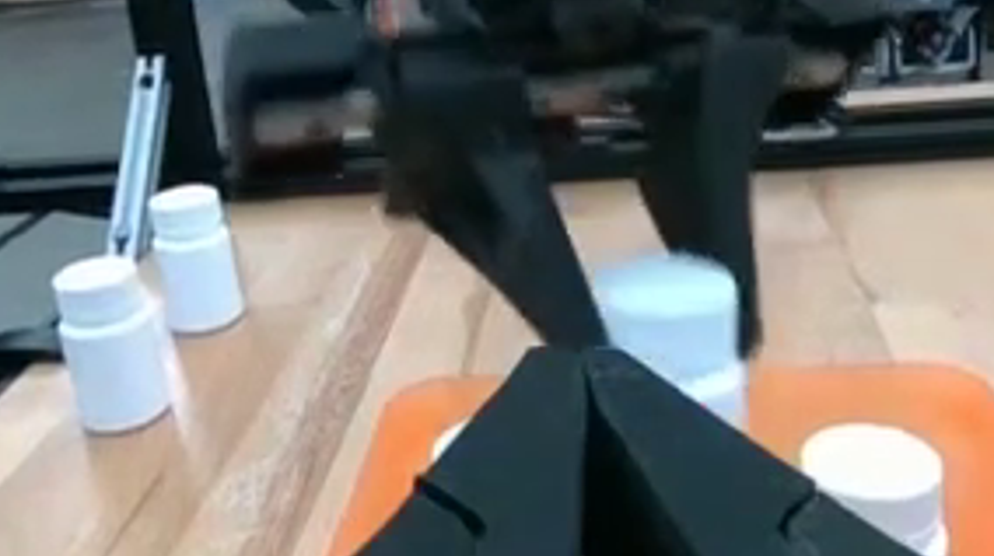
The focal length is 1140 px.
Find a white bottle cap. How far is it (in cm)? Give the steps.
Location: (869, 466)
Edges: (819, 433), (943, 511)
Size in pixels = √((943 − 819)² + (511 − 433)²) = 146 px
Physical size ≈ 3.8 cm
Depth = focal length × physical size / size in pixels = 1140 × 3.8 / 146 = 29.7 cm
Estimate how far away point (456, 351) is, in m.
0.545
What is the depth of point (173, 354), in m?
0.573
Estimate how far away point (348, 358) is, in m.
0.549
